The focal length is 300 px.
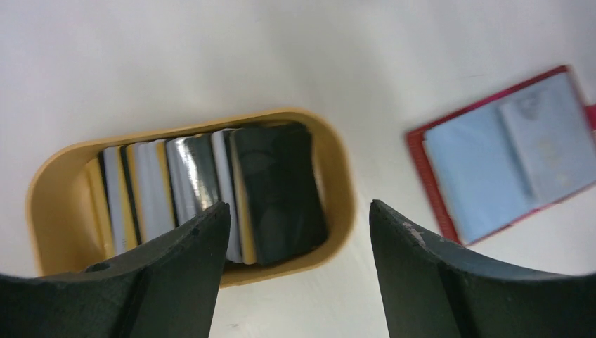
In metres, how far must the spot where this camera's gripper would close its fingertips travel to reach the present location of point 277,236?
0.050

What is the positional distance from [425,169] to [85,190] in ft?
0.806

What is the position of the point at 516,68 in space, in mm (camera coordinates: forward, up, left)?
(252, 85, -179)

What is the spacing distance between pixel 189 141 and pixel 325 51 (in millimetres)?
123

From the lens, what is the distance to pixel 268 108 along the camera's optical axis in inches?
8.96

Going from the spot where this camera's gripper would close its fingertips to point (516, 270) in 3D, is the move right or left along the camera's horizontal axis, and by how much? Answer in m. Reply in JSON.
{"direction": "right", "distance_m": 0.050}

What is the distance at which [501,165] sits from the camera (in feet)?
0.785

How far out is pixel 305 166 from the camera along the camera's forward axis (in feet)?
0.670

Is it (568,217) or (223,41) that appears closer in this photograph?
(223,41)

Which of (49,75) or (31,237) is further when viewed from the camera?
(49,75)

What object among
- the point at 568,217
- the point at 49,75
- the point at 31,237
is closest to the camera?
the point at 31,237

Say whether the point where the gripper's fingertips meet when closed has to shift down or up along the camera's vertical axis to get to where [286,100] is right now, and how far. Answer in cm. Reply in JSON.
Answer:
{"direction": "up", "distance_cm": 7.1}

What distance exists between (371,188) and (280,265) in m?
0.093

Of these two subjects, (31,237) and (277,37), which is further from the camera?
(277,37)

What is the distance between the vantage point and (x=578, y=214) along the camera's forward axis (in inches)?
10.15

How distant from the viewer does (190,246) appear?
9.4 centimetres

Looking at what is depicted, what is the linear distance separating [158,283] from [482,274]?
73 mm

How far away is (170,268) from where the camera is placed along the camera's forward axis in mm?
80

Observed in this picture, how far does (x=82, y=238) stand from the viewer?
0.659 feet

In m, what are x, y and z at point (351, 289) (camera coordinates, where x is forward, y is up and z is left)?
(0.235, -0.092, -0.038)

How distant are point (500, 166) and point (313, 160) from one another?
0.151m

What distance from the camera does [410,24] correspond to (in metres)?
0.242

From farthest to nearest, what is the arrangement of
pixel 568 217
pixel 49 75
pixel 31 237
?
pixel 568 217, pixel 49 75, pixel 31 237

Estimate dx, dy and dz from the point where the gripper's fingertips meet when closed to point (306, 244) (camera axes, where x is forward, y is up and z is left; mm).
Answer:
(49, -30, -4)

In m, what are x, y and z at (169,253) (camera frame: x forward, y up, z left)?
(0.084, -0.023, 0.037)

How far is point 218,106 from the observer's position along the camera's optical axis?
224 millimetres

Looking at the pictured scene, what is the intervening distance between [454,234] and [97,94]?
0.287m
